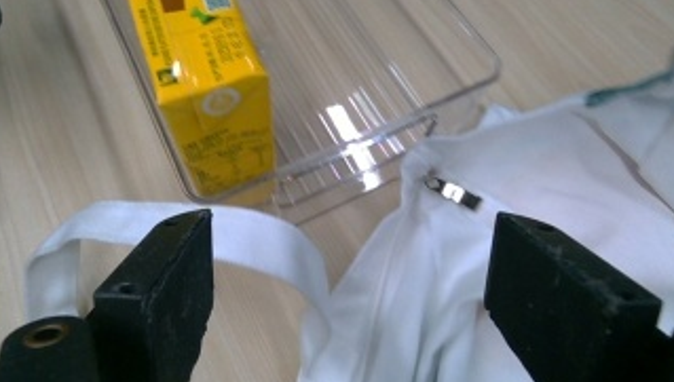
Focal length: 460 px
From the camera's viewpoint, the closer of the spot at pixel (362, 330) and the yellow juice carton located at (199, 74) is the yellow juice carton located at (199, 74).
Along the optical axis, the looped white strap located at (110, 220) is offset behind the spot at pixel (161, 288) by 115 mm.
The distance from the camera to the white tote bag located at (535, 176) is 253 mm.
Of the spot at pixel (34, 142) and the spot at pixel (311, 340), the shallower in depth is the spot at pixel (311, 340).
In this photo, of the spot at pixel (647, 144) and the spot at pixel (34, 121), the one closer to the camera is the spot at pixel (647, 144).
